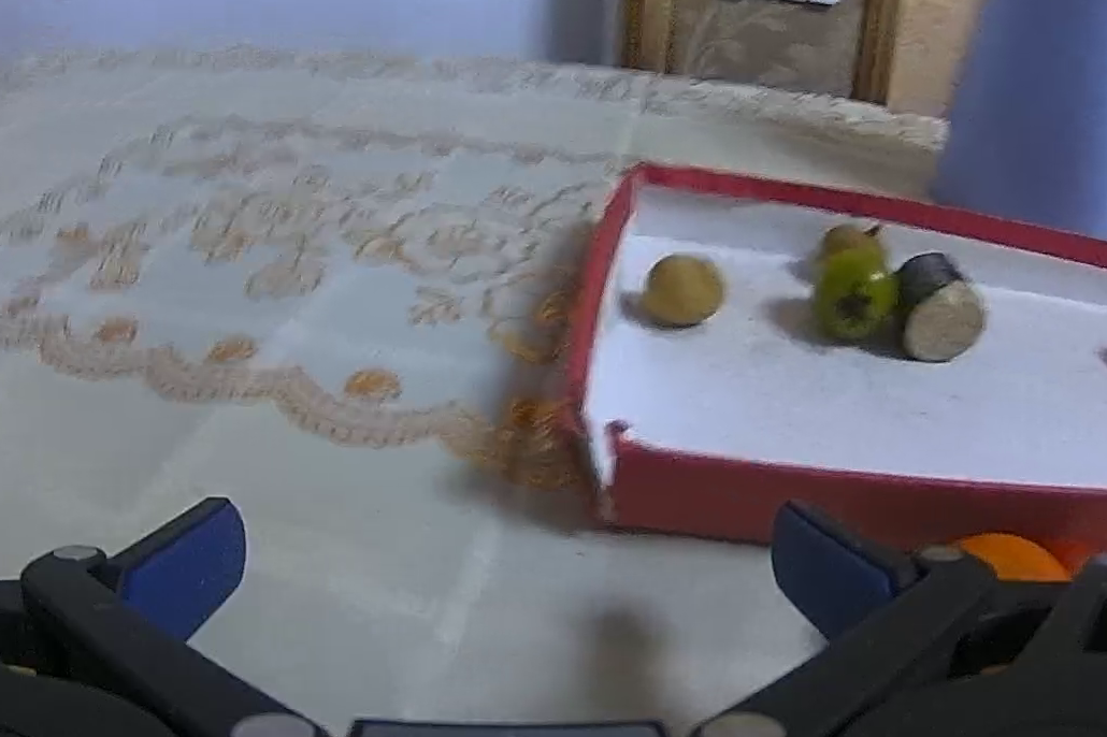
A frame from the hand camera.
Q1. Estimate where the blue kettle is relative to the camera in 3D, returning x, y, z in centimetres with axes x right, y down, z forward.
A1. (30.9, -9.8, 35.5)

